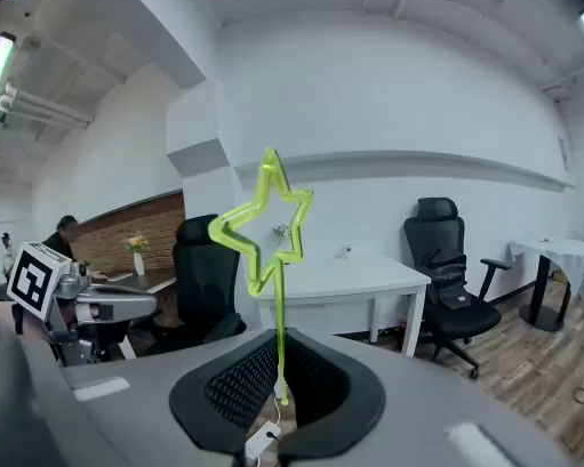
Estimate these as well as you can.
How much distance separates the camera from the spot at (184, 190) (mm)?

1114 mm.

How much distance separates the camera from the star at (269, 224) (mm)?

1269 mm.

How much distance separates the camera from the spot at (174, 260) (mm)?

987 mm.

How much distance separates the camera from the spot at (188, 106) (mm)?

920 mm.

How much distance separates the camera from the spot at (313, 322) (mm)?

1304 mm.

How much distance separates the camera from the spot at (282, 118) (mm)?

1061 mm.

